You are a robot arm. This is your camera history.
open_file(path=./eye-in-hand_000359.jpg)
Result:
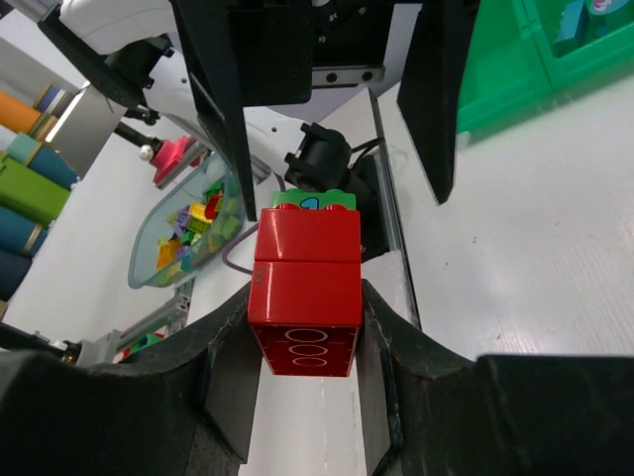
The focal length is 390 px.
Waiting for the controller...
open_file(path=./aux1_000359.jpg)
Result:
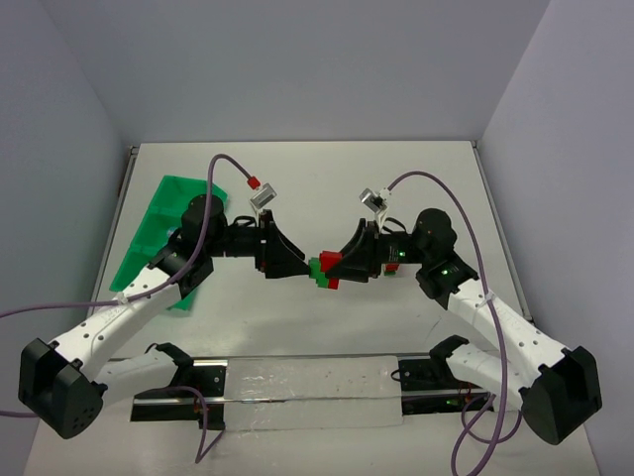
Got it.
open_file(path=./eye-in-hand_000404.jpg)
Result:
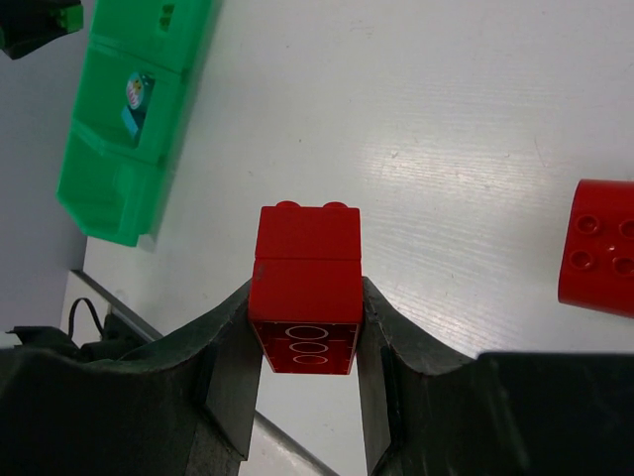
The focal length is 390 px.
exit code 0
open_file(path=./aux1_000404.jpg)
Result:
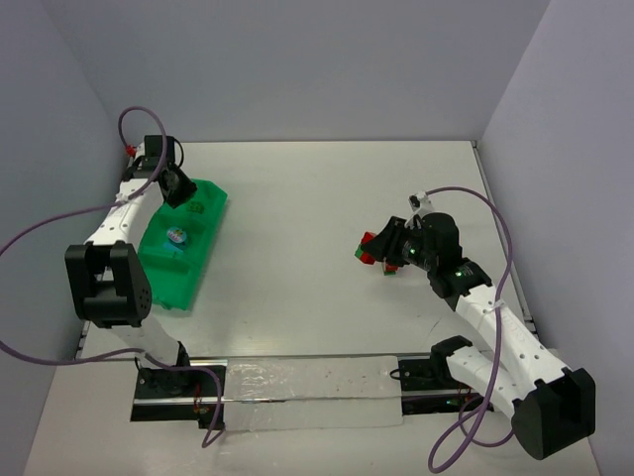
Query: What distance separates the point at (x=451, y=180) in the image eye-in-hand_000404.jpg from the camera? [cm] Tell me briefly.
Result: 28.5 cm, roughly.
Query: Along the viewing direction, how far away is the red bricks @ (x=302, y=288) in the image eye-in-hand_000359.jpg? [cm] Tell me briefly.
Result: Estimated at 11.3 cm.
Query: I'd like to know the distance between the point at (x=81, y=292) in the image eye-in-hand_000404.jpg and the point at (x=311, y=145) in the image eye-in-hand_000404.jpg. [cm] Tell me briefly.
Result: Estimated: 57.2 cm.
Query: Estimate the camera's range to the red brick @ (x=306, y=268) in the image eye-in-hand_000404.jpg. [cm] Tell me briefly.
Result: Around 11.7 cm.
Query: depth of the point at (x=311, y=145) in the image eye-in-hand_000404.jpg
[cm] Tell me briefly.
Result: It's 37.3 cm away.
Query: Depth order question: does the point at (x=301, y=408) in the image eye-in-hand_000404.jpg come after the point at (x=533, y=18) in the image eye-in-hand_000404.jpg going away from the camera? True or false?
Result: true
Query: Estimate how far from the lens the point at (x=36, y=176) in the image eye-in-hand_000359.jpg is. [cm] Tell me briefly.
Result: Estimated at 225.7 cm.
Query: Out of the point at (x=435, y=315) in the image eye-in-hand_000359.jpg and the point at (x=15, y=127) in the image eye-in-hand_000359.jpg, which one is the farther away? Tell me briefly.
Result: The more distant is the point at (x=15, y=127) in the image eye-in-hand_000359.jpg.
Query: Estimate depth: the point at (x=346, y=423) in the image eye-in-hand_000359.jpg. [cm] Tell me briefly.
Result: Estimated at 43.7 cm.
